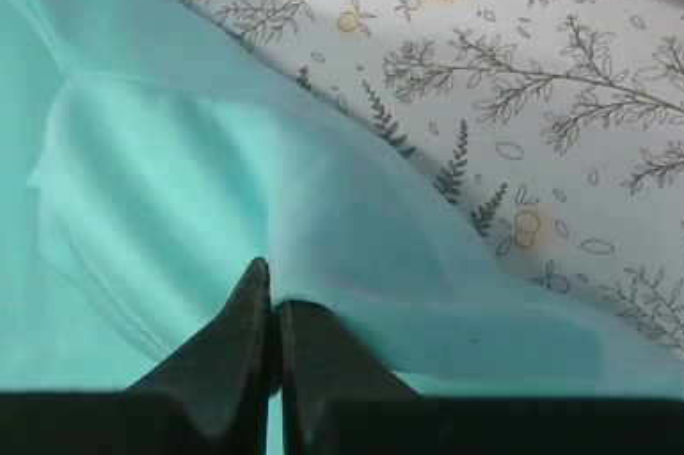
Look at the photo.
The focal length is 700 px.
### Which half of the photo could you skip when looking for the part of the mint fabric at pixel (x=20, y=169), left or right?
Right.

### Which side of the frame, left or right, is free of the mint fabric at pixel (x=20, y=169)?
Right.

